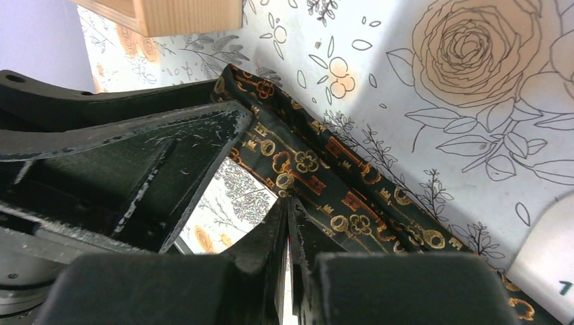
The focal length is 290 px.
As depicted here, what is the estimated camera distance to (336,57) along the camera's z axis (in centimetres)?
12.7

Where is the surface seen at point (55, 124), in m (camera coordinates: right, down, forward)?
(-0.122, -0.022, 0.151)

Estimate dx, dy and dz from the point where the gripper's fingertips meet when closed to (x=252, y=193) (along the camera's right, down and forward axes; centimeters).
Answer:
(-2.7, 0.2, 6.8)

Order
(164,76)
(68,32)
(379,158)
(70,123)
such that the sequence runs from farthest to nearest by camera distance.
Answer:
(68,32) → (164,76) → (70,123) → (379,158)

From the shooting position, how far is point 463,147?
0.11 m

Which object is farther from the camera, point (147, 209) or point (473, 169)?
point (147, 209)

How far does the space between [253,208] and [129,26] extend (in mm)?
140

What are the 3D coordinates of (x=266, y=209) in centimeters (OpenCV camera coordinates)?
(-1.7, 3.2, 21.3)

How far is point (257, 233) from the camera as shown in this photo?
92mm

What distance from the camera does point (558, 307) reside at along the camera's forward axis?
0.10 meters

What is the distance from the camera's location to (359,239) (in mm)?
135

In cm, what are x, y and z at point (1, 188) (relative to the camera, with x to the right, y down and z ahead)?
(-10.5, 0.8, 10.5)

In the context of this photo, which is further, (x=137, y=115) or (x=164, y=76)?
(x=164, y=76)

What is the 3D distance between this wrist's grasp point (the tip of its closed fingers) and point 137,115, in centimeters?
9.4

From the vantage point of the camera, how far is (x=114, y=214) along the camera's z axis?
0.13 metres

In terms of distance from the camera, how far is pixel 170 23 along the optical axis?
0.13 metres

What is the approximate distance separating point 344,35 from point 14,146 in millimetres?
131

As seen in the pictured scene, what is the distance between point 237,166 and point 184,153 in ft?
0.29

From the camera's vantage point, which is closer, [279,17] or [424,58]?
[424,58]

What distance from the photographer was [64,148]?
10.6cm

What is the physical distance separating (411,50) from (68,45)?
0.50 m

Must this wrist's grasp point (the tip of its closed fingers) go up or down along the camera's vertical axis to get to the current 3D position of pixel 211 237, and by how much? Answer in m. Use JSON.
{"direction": "down", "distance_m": 0.058}

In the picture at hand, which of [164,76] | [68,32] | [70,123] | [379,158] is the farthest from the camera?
[68,32]

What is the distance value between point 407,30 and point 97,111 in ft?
0.50

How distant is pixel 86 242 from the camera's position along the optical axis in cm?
12.0

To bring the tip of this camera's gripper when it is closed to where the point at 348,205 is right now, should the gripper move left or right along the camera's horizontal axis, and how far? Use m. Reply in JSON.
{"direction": "right", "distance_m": 0.028}
